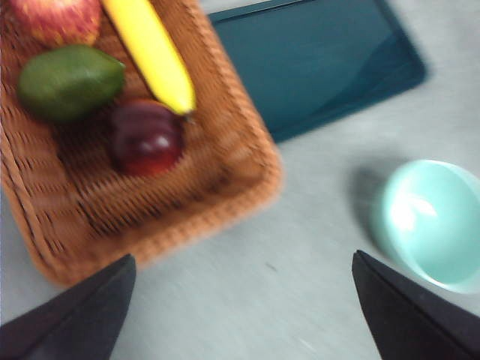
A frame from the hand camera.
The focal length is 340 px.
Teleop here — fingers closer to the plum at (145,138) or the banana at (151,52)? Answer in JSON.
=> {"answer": "plum"}
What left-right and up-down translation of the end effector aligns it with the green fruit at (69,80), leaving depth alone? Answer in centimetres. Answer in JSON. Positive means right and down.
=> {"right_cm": -14.1, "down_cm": -5.0}
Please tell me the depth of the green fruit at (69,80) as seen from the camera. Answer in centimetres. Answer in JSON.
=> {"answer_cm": 27.2}
